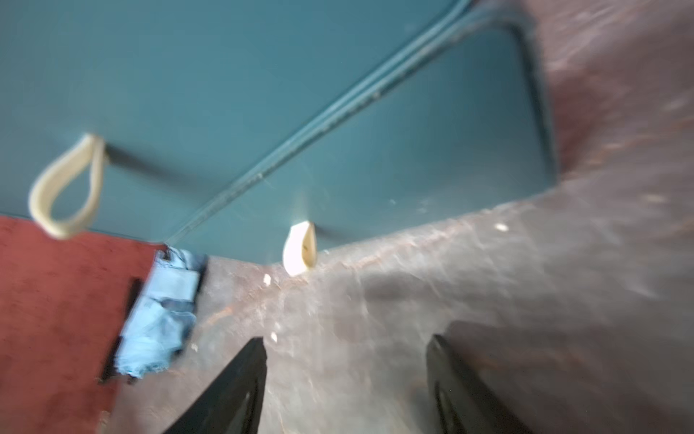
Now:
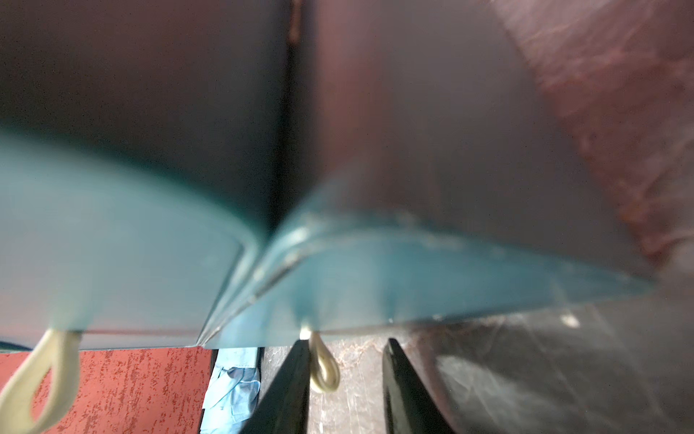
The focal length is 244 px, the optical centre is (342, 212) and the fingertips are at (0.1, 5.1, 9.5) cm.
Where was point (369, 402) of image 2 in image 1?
[330, 305]
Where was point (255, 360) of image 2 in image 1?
[191, 293]
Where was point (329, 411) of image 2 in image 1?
[285, 321]
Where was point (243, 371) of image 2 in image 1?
[177, 302]
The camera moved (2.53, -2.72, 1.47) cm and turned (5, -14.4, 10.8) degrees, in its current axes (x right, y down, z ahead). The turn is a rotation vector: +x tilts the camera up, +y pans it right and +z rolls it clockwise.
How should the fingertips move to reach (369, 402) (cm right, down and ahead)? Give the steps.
Match in image 1: (330, 305)
Lens distortion: small
Without the rotation = (330, 305) rotated by (-5, 14.4, -10.8) degrees = (414, 328)
Parallax in y = 328 - 402 = -74 px
Pixels from centre = 328 - 212 = 116 px
Depth = (focal length * move down - pixels from centre * move ahead) / parallax = (244 * (-2.72) - 116 * 1.47) / (-74) = (-663.68 - 170.52) / (-74) = -834.2 / (-74) = 11.3 cm
Right of the camera: about 1.2 cm
Down from the camera: about 8.2 cm
From the fingertips = (right, down, depth) - fingertips = (1.2, 8.2, 11.3) - (0.1, 5.1, 9.5) = (1.1, 3.1, 1.8) cm
Between the fingers? no
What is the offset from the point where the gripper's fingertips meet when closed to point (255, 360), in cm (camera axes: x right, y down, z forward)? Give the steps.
Match in image 1: (191, 293)
Lens distortion: small, but non-square pixels can throw off triangulation
Depth: about 29.4 cm
Right of the camera: about -10.6 cm
Down from the camera: about 16.7 cm
From the fingertips = (right, down, depth) - fingertips = (-10.6, 16.7, 29.4) - (0.1, 5.1, 9.5) = (-10.7, 11.6, 19.9) cm
Between the fingers? no
